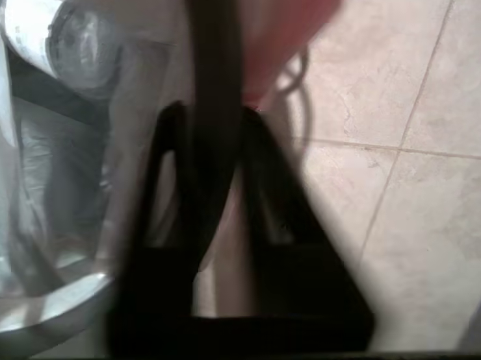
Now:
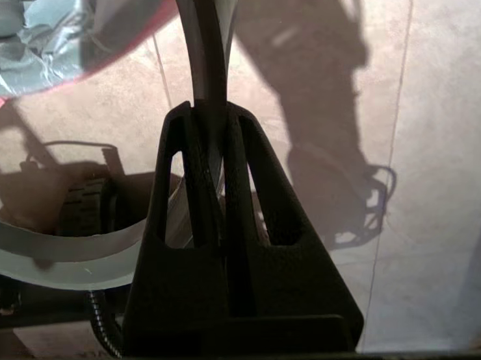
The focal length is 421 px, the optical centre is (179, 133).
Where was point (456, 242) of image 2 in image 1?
out of view
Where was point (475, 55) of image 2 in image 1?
[415, 295]
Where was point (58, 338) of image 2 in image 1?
out of view
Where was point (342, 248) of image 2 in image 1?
out of view
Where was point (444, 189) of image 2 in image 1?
out of view
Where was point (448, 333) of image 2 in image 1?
out of view
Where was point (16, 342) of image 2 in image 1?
out of view
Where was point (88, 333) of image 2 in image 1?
out of view
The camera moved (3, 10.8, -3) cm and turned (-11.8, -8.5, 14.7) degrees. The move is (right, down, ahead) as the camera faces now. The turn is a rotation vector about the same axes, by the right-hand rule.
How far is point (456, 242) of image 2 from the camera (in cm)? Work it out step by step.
Match in image 1: out of view, so can't triangulate
Depth by eye ≈ 74.8 cm
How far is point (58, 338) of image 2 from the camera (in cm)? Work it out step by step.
Match in image 1: out of view, so can't triangulate
Depth by eye ≈ 45.1 cm
